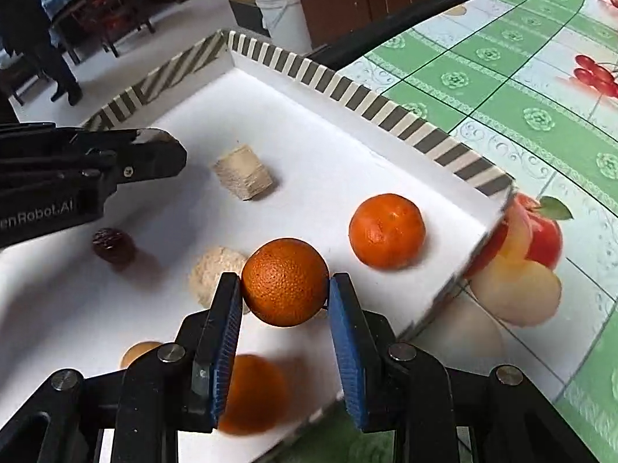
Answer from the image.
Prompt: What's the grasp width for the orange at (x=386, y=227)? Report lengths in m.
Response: Roughly 0.032 metres.

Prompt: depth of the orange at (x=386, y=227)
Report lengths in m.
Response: Roughly 0.137 metres.

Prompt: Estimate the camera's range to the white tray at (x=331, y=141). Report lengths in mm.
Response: Somewhere near 202 millimetres.

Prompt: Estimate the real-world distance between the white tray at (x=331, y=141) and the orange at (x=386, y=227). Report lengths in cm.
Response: About 7.9 centimetres apart.

